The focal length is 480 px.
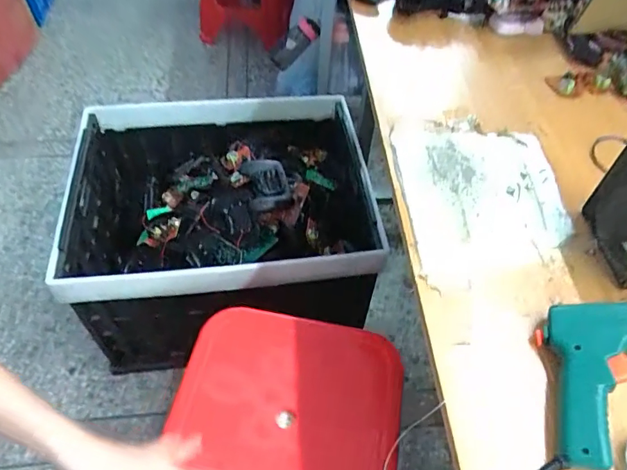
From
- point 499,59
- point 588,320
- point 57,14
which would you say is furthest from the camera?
point 57,14

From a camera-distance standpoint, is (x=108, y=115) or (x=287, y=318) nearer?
(x=287, y=318)

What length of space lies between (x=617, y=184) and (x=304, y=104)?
2.731 ft

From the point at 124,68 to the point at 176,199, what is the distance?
101.9 cm

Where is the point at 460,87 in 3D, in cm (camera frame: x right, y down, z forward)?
(29.7, -29.8, 96.9)

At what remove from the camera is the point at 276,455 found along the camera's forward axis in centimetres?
58.8

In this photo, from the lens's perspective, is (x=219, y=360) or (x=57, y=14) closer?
(x=219, y=360)

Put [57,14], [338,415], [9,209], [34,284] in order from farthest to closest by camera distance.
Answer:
1. [57,14]
2. [9,209]
3. [34,284]
4. [338,415]

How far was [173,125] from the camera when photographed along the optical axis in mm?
1196

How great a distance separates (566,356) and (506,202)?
8.74 inches

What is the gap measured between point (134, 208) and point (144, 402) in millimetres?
475

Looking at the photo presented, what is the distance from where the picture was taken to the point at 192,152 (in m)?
1.215

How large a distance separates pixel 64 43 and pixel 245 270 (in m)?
1.723

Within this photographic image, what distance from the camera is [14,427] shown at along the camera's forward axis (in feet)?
1.232

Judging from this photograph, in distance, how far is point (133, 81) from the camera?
1.855m

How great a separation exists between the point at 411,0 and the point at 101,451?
2.725 ft

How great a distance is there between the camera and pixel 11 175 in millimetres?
1543

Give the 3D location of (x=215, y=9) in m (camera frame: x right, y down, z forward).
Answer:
(-0.397, -0.912, 1.957)

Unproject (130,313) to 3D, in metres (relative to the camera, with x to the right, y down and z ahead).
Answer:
(-0.382, 0.165, 0.992)

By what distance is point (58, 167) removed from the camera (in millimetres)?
1550

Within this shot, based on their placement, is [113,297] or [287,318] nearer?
[287,318]

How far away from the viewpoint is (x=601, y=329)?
0.438 meters

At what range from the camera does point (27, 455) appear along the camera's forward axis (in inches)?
41.15
